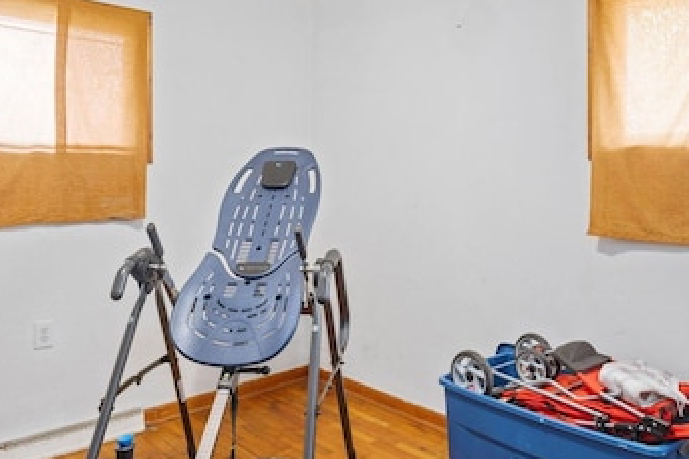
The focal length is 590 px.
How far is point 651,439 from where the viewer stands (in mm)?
1745

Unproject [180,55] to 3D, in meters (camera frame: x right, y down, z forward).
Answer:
(-0.86, -0.93, 3.18)

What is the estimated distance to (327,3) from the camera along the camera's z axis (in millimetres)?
3581

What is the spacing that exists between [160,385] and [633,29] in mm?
2824

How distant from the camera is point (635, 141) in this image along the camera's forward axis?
217 cm

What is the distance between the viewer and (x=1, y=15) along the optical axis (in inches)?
103

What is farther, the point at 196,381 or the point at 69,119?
the point at 196,381

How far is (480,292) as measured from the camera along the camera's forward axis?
2830mm

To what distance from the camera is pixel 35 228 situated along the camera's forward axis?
2802 millimetres

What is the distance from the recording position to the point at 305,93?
3.72 metres

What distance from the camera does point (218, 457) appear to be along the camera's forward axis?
2.83m

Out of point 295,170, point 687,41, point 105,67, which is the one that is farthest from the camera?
point 105,67

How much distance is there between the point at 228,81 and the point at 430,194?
1317mm

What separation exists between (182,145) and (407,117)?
1216 mm

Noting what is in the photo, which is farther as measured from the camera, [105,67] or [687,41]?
[105,67]

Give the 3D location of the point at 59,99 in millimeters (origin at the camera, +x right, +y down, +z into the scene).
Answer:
(-1289, -602, 2782)

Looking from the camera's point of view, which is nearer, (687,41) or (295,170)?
(687,41)

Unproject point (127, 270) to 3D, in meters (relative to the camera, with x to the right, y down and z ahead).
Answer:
(-0.68, 0.12, 1.95)

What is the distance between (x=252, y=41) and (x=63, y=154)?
123 centimetres

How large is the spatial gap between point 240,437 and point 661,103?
240cm

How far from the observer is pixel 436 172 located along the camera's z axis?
3003 millimetres

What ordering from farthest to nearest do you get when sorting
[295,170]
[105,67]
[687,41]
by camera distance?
[105,67] → [295,170] → [687,41]

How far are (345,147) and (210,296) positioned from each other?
1547mm
